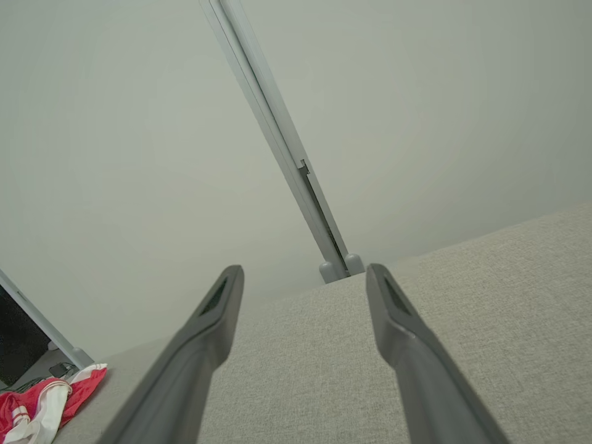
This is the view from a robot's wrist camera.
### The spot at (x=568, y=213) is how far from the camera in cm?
35.2cm

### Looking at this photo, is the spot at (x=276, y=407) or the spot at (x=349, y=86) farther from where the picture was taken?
the spot at (x=349, y=86)

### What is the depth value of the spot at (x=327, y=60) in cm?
61.1cm

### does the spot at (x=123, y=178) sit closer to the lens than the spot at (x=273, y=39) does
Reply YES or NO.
NO

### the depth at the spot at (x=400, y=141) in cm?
64.2cm

